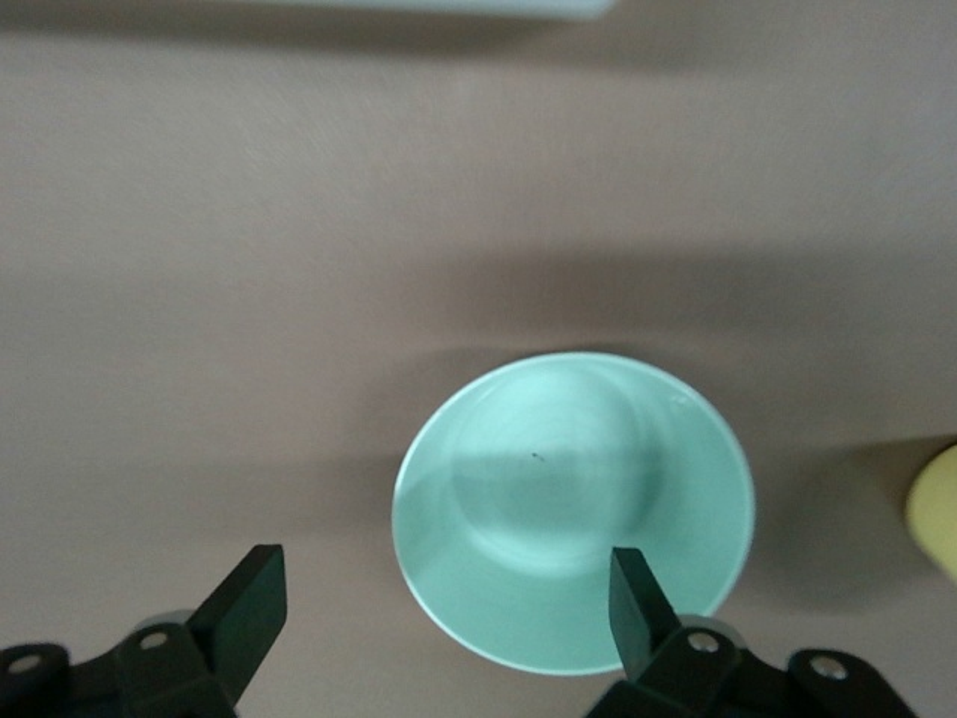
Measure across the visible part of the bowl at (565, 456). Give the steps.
True size: about 12.2 cm
Edges: (417, 599), (723, 420)
Apparent size = sqrt((723 - 417)^2 + (599 - 420)^2) = 355 px
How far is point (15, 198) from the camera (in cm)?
20.8
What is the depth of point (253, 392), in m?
0.23
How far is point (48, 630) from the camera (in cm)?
25.7
